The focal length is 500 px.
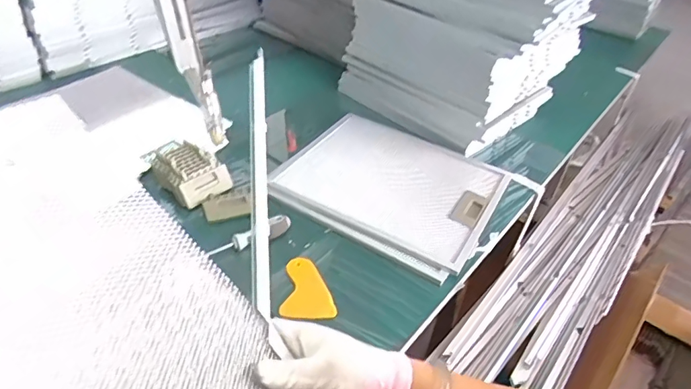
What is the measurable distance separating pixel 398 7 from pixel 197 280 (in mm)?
662

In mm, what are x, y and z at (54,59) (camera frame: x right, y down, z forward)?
(-584, -271, 1002)

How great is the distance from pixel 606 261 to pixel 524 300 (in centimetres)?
21.2

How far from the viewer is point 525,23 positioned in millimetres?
713

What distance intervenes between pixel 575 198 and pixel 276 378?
92.1cm

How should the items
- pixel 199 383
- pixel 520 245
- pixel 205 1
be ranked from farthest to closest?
pixel 205 1 > pixel 520 245 > pixel 199 383

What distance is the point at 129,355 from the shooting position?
1.149 feet

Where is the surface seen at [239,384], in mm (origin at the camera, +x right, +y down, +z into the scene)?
(-81, 146, 384)

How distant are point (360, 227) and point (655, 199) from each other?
2.351ft

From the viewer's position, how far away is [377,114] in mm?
1053

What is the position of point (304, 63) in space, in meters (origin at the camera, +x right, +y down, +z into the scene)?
(-0.108, -0.348, 1.329)

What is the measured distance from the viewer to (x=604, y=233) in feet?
3.405

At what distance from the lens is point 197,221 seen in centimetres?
74.9

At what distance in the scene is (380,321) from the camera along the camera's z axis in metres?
1.296

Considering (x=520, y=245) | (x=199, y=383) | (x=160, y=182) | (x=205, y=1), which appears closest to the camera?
(x=199, y=383)

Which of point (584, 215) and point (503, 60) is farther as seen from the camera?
point (584, 215)

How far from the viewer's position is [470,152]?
0.925 meters

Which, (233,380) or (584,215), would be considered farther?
(584,215)

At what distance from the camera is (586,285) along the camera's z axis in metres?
0.942

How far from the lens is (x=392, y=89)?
0.990 m

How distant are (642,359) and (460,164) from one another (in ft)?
2.075

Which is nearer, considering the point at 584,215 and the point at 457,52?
the point at 457,52

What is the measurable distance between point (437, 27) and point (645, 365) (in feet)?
2.810
